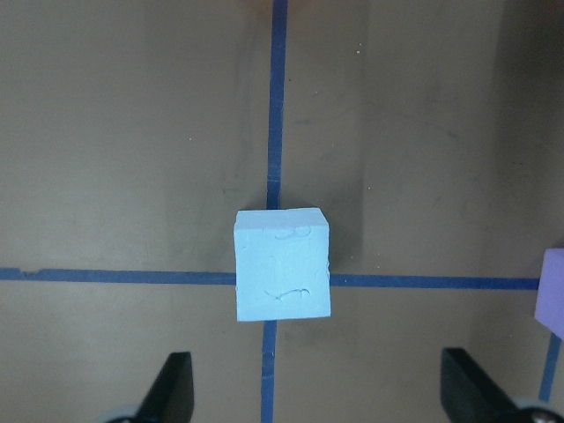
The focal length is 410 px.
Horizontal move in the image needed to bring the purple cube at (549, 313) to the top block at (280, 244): left.
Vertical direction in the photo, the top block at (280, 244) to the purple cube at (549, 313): down.
